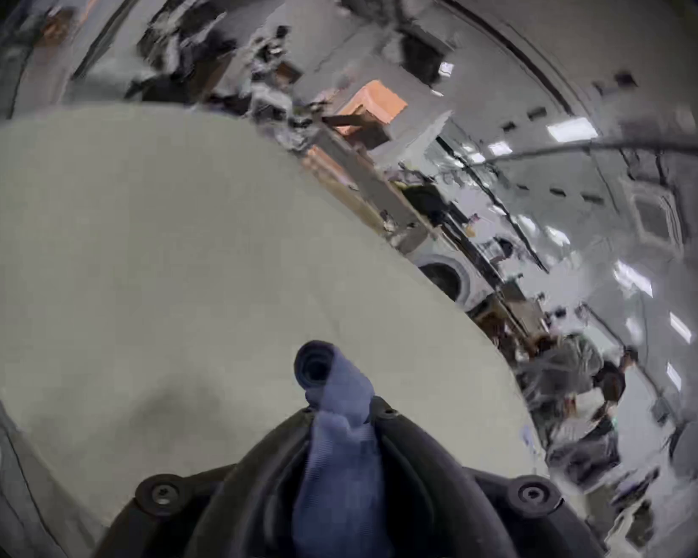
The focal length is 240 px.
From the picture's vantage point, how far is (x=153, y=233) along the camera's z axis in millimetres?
246

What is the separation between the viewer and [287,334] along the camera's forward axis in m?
0.31

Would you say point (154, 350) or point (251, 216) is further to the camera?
point (251, 216)

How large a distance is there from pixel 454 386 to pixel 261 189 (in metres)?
0.69

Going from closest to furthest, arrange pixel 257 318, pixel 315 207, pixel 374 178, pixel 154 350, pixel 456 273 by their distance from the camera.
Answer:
pixel 154 350 → pixel 257 318 → pixel 315 207 → pixel 374 178 → pixel 456 273

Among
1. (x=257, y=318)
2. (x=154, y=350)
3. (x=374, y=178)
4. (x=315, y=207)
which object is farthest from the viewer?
(x=374, y=178)

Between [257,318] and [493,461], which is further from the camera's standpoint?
[493,461]

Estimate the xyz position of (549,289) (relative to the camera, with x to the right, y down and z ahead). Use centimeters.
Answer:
(545.2, 19.6, 511.6)

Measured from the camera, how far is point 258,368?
9.58 inches

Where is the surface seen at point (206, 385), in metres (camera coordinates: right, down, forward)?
(-0.136, 0.100, 0.191)

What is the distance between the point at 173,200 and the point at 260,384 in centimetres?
31.0

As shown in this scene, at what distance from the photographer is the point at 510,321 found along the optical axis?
143.1cm

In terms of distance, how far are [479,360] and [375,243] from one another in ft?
2.04

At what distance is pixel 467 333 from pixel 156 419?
1.10 metres

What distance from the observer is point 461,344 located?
80.4 centimetres

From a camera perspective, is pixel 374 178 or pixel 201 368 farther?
pixel 374 178

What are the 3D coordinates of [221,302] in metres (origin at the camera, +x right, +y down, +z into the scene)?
(-0.154, 0.027, 0.265)

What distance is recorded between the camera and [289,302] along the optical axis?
0.35 metres

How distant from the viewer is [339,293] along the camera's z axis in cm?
46.5

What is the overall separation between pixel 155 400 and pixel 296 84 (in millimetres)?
6465

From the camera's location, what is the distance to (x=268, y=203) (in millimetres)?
517

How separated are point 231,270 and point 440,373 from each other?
0.50 metres

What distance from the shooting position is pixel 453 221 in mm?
1340
